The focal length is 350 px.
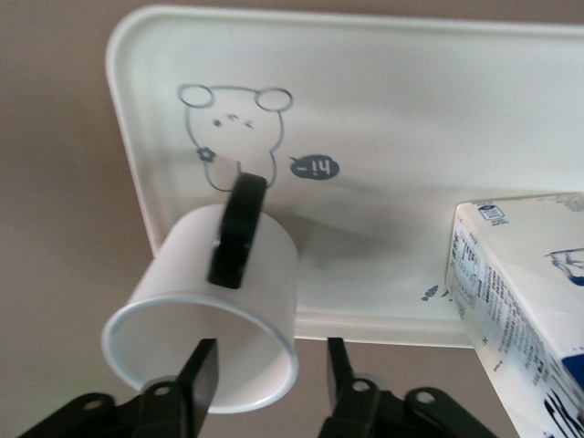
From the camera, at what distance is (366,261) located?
0.243 m

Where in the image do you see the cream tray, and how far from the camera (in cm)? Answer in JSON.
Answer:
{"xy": [410, 109], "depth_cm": 18.4}

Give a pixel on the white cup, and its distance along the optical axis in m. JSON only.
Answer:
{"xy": [182, 264], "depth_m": 0.170}

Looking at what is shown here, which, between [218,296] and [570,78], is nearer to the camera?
[218,296]

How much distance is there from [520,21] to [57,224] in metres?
0.293

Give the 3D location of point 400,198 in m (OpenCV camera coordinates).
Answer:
(0.064, -0.015, 0.214)

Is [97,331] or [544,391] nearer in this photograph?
[544,391]

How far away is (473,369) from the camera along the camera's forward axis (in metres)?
0.303

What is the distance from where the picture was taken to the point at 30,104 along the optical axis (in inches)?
7.66

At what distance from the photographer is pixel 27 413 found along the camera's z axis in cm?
39.2

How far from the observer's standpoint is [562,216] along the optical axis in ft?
0.618

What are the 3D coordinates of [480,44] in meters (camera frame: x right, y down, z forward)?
(0.087, -0.084, 0.165)

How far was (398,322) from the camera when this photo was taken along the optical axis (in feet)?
0.898

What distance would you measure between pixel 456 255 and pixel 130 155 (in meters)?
0.201

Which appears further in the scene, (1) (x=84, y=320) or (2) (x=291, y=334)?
(1) (x=84, y=320)

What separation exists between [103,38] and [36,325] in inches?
10.05

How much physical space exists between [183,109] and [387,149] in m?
0.113

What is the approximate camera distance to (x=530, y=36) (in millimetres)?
162

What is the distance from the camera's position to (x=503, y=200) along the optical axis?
0.681 ft
